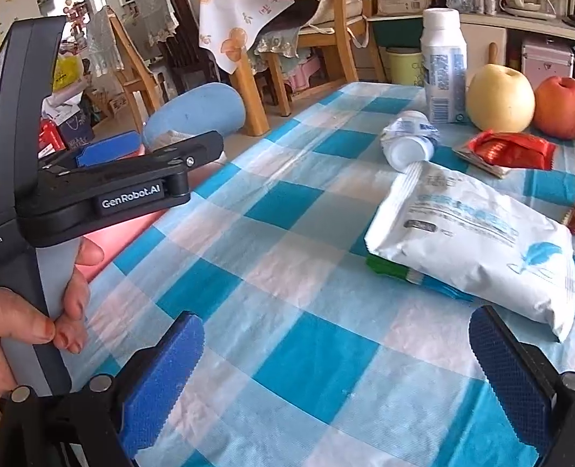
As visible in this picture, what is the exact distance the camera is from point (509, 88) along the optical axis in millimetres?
253

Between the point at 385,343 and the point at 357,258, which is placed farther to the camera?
the point at 357,258

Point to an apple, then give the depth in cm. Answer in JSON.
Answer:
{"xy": [561, 106], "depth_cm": 23.8}

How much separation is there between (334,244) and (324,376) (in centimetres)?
10.6

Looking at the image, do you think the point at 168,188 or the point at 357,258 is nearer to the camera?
the point at 168,188

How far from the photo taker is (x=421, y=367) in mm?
161

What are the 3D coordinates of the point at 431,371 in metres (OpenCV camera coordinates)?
(0.076, 0.077, 0.158)

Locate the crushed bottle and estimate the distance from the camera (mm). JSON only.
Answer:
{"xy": [408, 136], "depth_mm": 278}

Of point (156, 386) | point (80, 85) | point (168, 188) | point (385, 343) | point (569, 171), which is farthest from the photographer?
point (80, 85)

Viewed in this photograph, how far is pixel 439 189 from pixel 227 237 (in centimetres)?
18.0

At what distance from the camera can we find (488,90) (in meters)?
0.27

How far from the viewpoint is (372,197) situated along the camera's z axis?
277 mm

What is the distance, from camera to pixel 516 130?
276 millimetres

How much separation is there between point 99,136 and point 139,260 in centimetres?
297.8

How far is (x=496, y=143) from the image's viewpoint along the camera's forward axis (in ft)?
0.79

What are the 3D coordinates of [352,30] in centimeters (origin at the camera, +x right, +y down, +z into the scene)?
(26.4, -91.2, 126.6)

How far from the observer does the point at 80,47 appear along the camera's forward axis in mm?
2562

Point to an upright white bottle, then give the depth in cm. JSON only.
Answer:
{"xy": [442, 67], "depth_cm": 29.6}

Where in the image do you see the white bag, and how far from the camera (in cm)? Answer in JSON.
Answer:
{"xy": [475, 238], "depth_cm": 16.1}

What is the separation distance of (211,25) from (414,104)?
43.53 inches

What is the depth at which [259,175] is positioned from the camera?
34.9 centimetres
